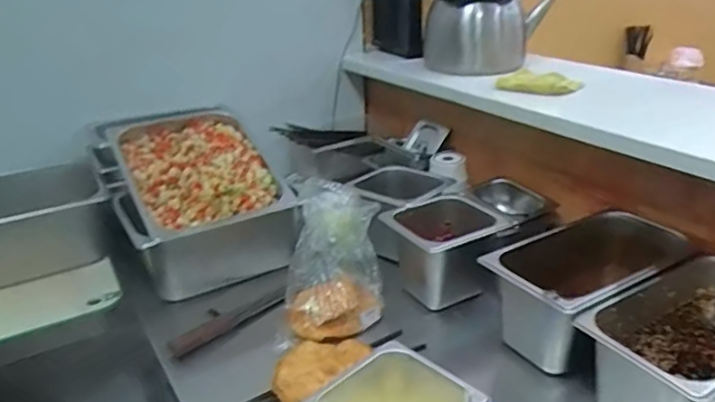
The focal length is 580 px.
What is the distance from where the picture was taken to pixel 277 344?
3.065 ft

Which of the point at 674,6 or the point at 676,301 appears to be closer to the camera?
the point at 676,301

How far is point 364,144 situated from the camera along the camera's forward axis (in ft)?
4.76

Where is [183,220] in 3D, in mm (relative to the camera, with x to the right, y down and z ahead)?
(-306, 35, 1027)

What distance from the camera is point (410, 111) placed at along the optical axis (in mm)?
1447

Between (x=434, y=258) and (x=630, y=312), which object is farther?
(x=434, y=258)

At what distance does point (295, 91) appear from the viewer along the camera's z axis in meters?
1.49

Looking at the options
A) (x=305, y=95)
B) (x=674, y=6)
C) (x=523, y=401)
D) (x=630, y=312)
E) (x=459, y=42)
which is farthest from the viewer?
(x=674, y=6)

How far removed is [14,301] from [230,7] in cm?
65.0

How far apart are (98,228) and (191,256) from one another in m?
0.22

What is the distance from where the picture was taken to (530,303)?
0.84 meters

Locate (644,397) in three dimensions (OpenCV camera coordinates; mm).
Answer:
(356, 245, 712)

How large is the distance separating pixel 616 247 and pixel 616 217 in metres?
0.07

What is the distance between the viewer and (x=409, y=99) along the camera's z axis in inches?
56.05

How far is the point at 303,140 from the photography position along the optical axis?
1476 millimetres

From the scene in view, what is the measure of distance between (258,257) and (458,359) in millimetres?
423

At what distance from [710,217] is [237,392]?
758 mm

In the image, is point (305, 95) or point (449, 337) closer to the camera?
point (449, 337)

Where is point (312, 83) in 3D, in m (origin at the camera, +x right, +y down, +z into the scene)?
(-0.119, -0.310, 1.525)

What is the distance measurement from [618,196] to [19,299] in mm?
1076

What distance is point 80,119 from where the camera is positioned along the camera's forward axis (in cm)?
101.2

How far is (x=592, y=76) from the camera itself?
1.17 m

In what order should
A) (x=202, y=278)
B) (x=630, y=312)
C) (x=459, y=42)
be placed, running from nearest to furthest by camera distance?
1. (x=630, y=312)
2. (x=202, y=278)
3. (x=459, y=42)
